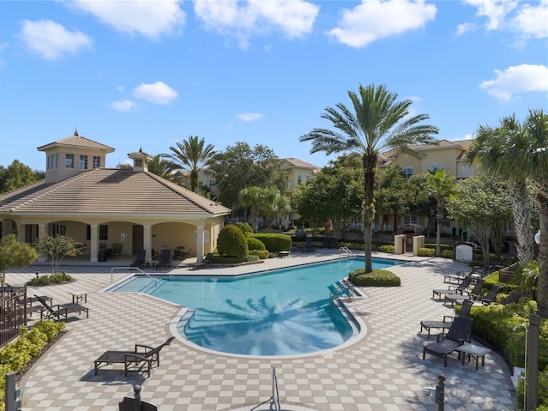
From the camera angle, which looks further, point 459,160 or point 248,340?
point 459,160

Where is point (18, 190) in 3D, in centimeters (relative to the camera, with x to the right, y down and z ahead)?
(-2106, -120, 3251)

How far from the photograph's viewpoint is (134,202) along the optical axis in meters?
26.9

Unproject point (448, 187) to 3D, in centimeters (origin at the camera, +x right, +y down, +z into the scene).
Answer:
(1374, -142, 3119)

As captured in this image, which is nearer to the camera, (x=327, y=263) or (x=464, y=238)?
(x=327, y=263)

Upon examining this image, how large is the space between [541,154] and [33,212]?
89.8ft

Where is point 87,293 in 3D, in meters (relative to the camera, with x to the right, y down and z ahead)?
(-8.46, 3.98, 17.94)

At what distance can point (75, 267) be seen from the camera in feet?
82.5

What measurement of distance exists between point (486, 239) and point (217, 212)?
1878 centimetres

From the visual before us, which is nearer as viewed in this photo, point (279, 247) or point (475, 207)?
point (475, 207)

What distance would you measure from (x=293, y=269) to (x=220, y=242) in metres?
5.29

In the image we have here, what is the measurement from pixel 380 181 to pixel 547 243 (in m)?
29.9

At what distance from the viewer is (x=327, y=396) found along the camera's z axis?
8.29 metres

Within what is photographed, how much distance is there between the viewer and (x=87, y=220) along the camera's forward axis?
26.0m

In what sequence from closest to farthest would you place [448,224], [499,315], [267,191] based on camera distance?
[499,315]
[267,191]
[448,224]

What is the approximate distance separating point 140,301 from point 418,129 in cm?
1600

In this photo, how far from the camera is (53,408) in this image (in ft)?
25.3

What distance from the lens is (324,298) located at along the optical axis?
19300 millimetres

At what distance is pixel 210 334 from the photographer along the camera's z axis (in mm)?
13459

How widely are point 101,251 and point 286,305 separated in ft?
49.6

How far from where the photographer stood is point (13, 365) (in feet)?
29.7

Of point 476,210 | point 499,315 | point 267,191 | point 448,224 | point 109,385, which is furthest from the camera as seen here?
point 448,224

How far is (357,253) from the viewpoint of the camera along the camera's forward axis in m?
33.9
